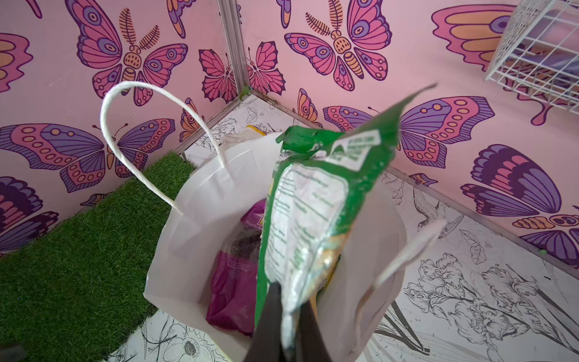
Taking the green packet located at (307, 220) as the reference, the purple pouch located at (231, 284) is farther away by 18.8 centimetres.
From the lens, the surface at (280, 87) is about 61.0 centimetres away.
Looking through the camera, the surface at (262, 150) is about 23.8 centimetres away.
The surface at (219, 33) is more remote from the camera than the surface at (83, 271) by 14.5 centimetres.
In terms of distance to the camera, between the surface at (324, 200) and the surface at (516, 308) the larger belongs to the surface at (516, 308).
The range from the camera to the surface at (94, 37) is 34.6 centimetres.
